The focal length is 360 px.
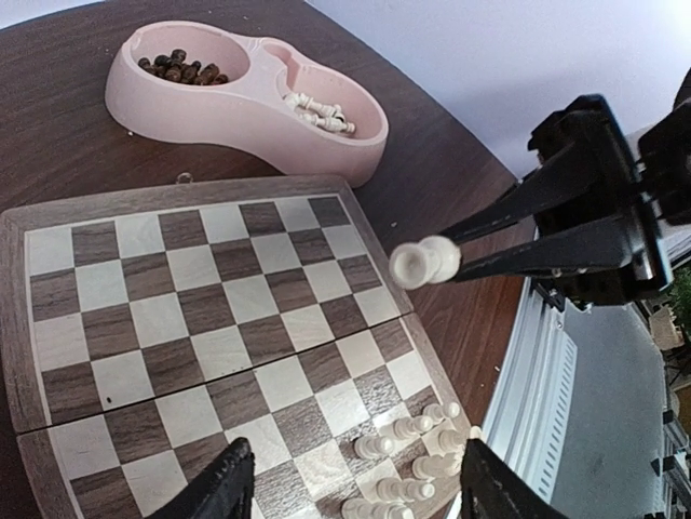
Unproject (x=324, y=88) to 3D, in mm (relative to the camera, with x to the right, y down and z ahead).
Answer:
(-37, -215, 392)

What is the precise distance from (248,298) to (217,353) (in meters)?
0.042

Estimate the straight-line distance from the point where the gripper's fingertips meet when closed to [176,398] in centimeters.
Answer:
12.9

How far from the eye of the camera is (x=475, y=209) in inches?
18.84

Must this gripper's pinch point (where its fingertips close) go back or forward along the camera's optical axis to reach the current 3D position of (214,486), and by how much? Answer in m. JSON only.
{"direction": "back", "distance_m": 0.026}

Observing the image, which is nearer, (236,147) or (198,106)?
(198,106)

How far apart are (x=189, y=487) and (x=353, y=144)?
311 mm

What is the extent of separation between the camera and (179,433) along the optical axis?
0.543 ft

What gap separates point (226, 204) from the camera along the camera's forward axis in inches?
9.94

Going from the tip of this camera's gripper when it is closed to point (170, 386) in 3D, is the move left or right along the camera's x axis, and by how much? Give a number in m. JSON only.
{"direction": "left", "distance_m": 0.103}

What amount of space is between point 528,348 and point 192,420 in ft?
1.189

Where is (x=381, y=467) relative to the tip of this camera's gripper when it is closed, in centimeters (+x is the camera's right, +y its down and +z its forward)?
(1.6, 7.4, 11.9)

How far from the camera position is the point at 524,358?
37.5 cm

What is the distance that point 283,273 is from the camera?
249 mm

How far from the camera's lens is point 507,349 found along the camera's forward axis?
36.8 centimetres

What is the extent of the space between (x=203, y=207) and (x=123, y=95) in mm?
143

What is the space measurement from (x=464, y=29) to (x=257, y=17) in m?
0.372

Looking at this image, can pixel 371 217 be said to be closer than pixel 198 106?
No

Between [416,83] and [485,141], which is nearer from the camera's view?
[416,83]

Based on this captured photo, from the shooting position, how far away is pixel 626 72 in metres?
0.448

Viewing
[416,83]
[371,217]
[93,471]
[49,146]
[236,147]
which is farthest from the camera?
[416,83]

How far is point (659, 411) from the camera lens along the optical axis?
1.744 ft

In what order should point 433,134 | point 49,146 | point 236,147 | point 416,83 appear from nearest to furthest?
1. point 49,146
2. point 236,147
3. point 433,134
4. point 416,83

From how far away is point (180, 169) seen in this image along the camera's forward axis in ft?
0.909

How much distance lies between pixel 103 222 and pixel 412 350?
240 millimetres

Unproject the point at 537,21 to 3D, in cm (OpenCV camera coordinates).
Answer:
(31.9, -43.8, 48.1)

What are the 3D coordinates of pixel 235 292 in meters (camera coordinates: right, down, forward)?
(-0.077, 0.014, 0.224)
